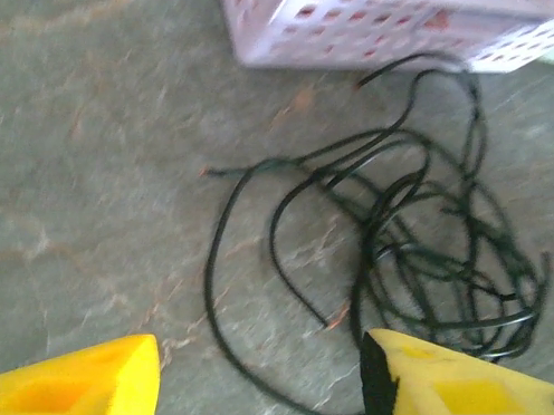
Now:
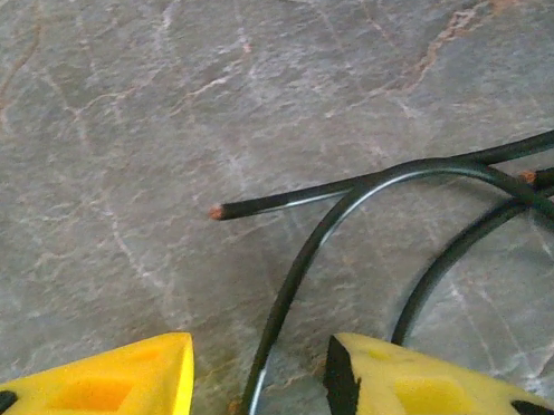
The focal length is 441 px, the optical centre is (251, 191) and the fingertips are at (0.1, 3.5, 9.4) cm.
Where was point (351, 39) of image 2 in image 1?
[243, 112]
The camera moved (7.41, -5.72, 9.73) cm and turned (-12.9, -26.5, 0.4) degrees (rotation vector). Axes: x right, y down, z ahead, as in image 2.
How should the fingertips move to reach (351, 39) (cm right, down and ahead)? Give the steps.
In image 1: (243, 112)
Lens distortion: small
Corrected for the turn = (243, 112) rotated by (12.9, 26.5, -0.4) degrees = (469, -15)
Parallax in x = 469 - 351 = 118 px
Pixels from centre = 469 - 251 = 218 px
Depth = (focal length * move right - pixels from centre * move ahead) / parallax = (441 * 7.41 - 218 * 9.73) / 118 = (3267.81 - 2121.14) / 118 = 1146.67 / 118 = 9.7 cm
Right of the camera = (x - centre x) * depth / focal length = (351 - 251) * 9.7 / 441 = 2.2 cm
Down from the camera = (y - centre y) * depth / focal length = (39 - 191) * 9.7 / 441 = -3.3 cm
Offset = (right, down, depth) - fingertips = (2.2, -3.3, 9.7) - (0.1, 3.5, 9.4) = (2.1, -6.8, 0.3) cm
Between the fingers? no
